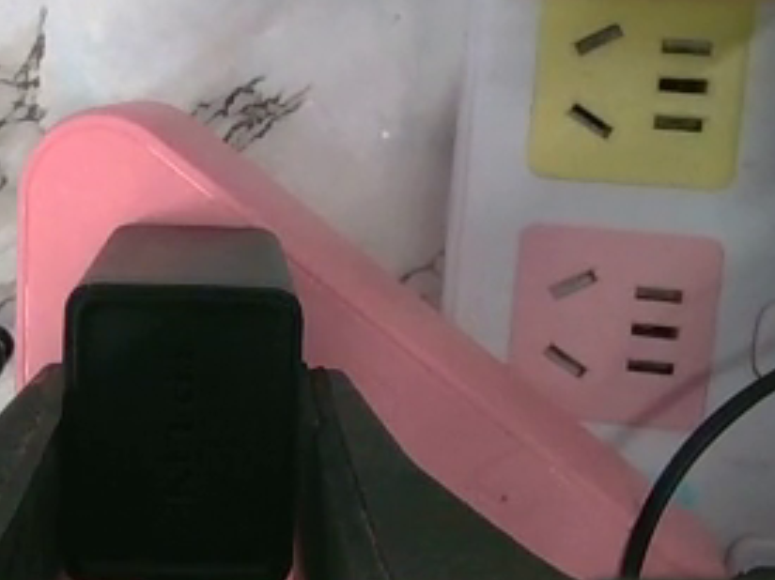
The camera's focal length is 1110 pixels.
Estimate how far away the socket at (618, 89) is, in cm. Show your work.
Actual size ≈ 3.3 cm
Edges: (537, 83), (742, 99)
Size in pixels = sqrt((742 - 537)^2 + (99 - 83)^2) = 206 px
Depth = focal length * actual size / size in pixels = 1110 * 3.3 / 206 = 17.8 cm
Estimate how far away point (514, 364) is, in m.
0.194
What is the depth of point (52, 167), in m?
0.174
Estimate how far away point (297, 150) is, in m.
0.228
